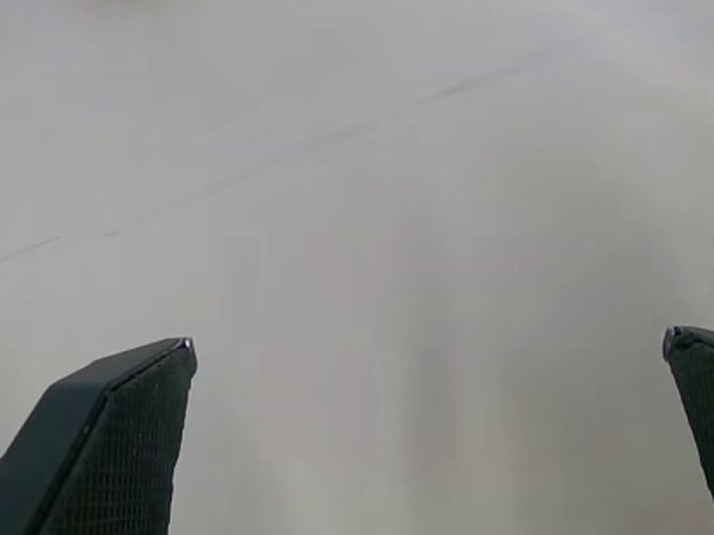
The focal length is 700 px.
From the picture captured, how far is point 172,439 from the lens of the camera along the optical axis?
0.092 m

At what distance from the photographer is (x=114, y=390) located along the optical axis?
0.246ft

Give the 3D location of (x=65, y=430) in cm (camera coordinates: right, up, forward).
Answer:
(-2.9, -1.6, 6.8)

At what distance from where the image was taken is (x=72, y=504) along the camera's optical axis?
6.2 centimetres

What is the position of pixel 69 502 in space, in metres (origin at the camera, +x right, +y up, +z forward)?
(-0.026, -0.021, 0.061)

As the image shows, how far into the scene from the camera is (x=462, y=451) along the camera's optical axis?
0.234 metres

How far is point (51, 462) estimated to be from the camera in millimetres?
64

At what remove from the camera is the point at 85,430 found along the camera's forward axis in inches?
2.67

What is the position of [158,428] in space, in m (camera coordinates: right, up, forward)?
(-0.025, -0.020, 0.086)

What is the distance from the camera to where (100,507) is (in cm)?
6.7

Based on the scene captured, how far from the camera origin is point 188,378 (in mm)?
103

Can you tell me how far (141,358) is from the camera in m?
0.087
